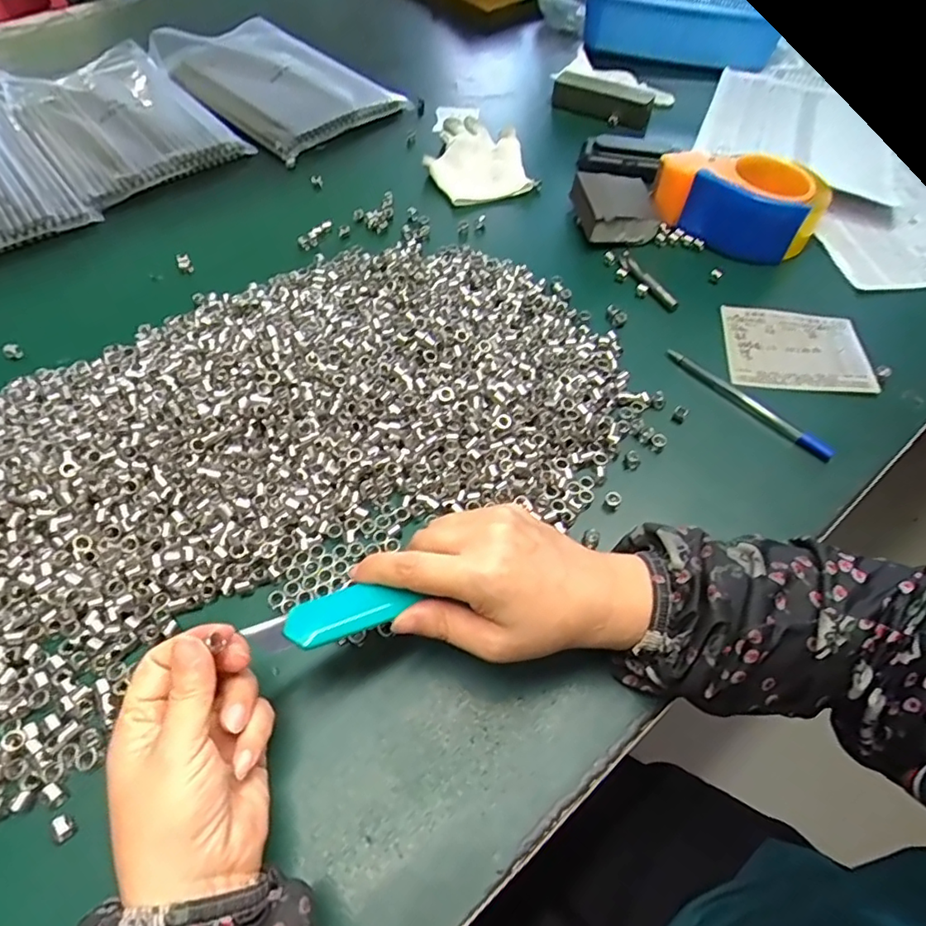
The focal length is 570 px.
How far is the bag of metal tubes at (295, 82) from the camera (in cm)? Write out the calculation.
Edges: (150, 35), (408, 104)
Real span parallel to the image plane ≈ 33.8 cm
Span in pixels = √((408 - 150)² + (104 - 35)²) = 267 px
Depth = focal length · real span / span in pixels = 570 · 33.8 / 267 = 72.2 cm
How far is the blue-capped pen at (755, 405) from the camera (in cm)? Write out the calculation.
Edges: (666, 352), (832, 457)
Real span parallel to the image plane ≈ 14.8 cm
Span in pixels = √((832 - 666)² + (457 - 352)²) = 196 px
Depth = focal length · real span / span in pixels = 570 · 14.8 / 196 = 43.0 cm
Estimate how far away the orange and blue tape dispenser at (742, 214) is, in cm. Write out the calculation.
Edges: (655, 181), (818, 222)
Real span parallel to the image plane ≈ 15.0 cm
Span in pixels = √((818 - 655)² + (222 - 181)²) = 168 px
Depth = focal length · real span / span in pixels = 570 · 15.0 / 168 = 50.9 cm
